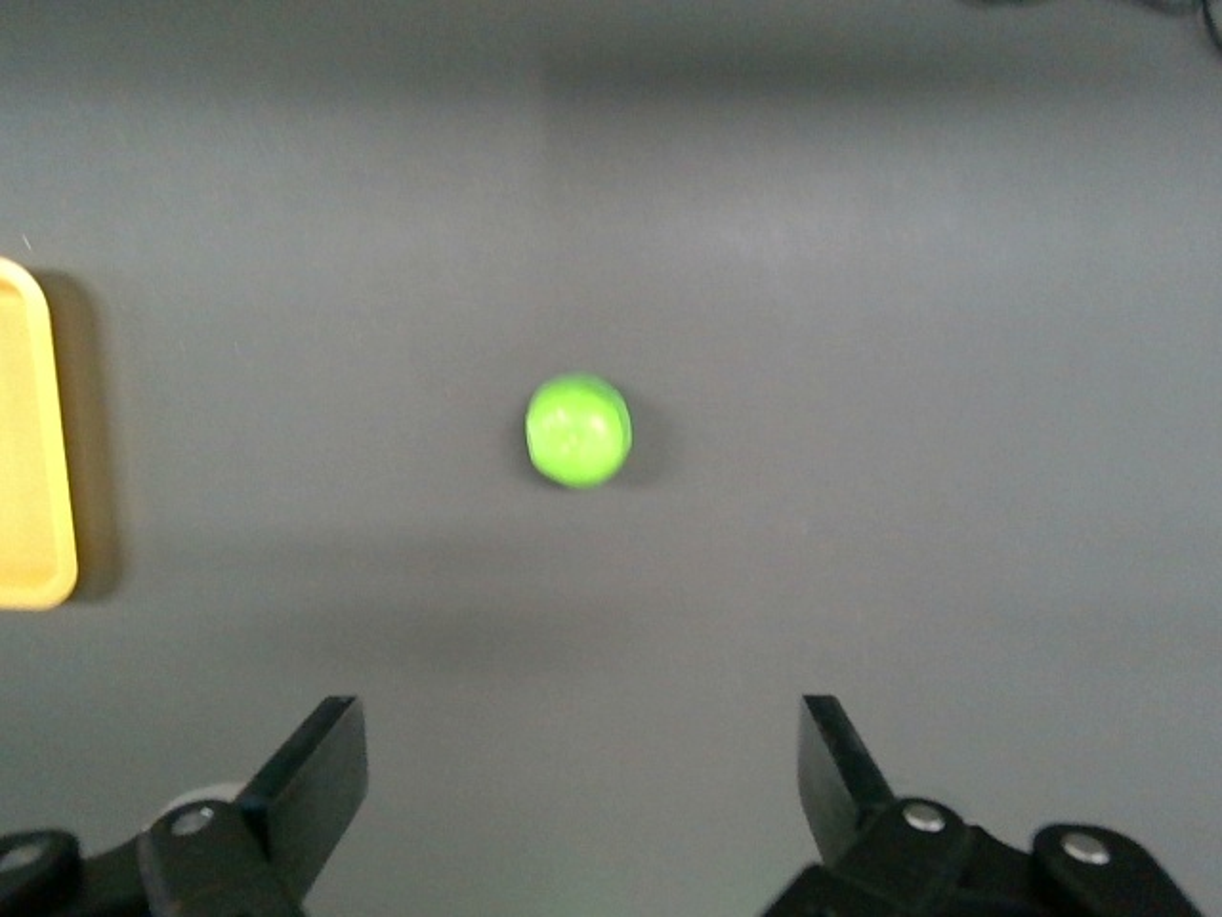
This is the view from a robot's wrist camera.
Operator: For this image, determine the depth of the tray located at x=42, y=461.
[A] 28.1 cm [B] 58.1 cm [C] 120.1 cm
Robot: [B]
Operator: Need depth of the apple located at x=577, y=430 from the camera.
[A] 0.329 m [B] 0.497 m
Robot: [B]
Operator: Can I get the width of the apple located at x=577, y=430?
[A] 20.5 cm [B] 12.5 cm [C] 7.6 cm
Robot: [C]
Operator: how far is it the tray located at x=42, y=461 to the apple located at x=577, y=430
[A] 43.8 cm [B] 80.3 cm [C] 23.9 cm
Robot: [A]
